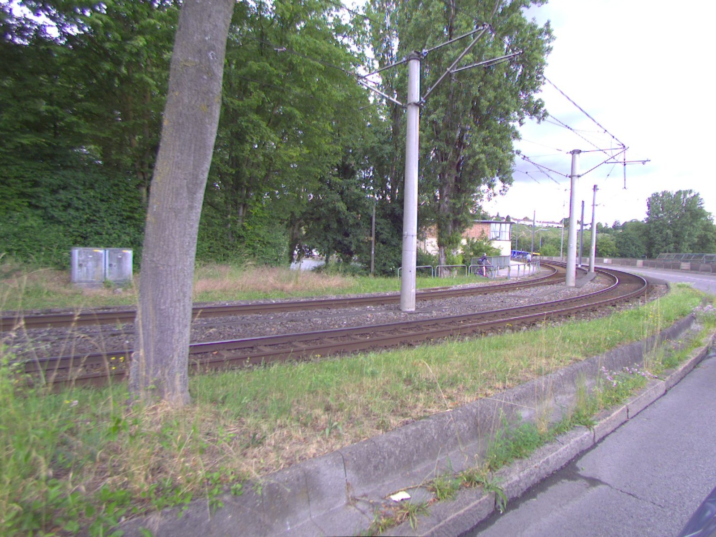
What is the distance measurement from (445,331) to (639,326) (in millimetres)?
3365

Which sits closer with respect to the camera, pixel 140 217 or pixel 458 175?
pixel 140 217

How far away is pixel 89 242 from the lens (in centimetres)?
1513

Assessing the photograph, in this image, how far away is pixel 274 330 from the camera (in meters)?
8.73

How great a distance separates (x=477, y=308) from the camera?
1302 cm

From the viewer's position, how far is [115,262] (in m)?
13.9

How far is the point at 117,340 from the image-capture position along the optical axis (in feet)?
23.6

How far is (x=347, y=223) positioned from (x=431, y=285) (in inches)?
351

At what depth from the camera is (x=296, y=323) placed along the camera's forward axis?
931 cm

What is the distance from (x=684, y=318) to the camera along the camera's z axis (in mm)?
9145

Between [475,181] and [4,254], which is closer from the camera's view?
[4,254]

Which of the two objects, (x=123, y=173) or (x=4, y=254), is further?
(x=123, y=173)

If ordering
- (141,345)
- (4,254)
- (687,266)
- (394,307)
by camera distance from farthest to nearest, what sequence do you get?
(687,266), (4,254), (394,307), (141,345)

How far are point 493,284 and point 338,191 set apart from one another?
503 inches

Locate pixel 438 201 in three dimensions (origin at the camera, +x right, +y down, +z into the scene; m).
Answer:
(5.09, -4.11, 27.84)

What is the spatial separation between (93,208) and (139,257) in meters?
2.17

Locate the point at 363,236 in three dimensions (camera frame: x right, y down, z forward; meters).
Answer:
(0.34, -1.91, 27.18)

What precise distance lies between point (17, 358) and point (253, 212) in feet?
42.7

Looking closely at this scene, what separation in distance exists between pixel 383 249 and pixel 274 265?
1140 cm

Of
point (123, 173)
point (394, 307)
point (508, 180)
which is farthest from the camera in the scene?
point (508, 180)

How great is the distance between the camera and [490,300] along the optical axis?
15.1m

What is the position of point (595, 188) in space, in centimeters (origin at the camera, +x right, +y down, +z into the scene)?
(1896, -613, 3461)

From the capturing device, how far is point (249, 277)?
49.3 ft
